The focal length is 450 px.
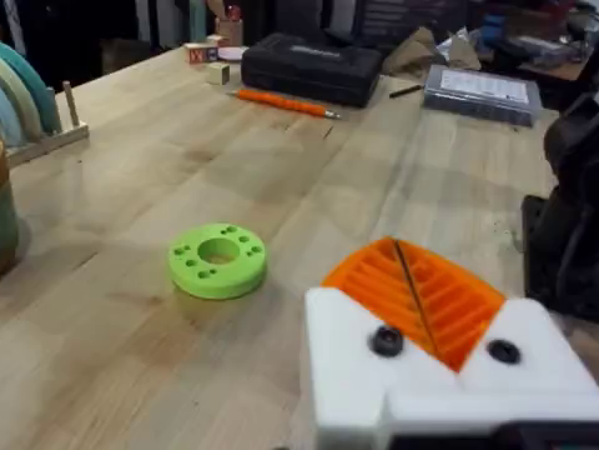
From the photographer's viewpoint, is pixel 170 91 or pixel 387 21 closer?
pixel 170 91

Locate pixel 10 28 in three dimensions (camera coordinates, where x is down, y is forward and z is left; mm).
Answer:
(-932, 2123, 1370)

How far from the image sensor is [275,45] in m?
0.834

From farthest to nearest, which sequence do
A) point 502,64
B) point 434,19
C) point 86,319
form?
point 434,19 > point 502,64 > point 86,319

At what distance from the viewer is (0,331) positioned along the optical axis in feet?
1.103

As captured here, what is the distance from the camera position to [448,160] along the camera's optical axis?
64.8cm

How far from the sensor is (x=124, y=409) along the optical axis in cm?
29.7

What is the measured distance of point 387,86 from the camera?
0.896m

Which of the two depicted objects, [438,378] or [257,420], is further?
[257,420]

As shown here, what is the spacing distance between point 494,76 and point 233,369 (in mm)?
817

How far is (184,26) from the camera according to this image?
2527 millimetres

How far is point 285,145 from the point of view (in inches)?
25.29

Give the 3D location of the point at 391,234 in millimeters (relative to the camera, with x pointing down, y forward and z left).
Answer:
(10, 490, -98)

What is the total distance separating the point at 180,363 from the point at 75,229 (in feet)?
0.663

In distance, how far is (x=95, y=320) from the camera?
0.354 metres

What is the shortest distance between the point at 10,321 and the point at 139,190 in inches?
8.18

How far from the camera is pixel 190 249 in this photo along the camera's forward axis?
0.409 meters

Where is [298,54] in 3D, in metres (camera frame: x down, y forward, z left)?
(-0.302, 0.808, 0.001)

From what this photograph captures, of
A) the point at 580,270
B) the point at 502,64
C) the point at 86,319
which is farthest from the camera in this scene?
the point at 502,64

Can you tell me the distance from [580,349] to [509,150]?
15.23 inches

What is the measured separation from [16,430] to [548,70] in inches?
60.56

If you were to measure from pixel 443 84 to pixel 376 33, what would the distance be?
1124 millimetres

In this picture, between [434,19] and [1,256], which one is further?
[434,19]
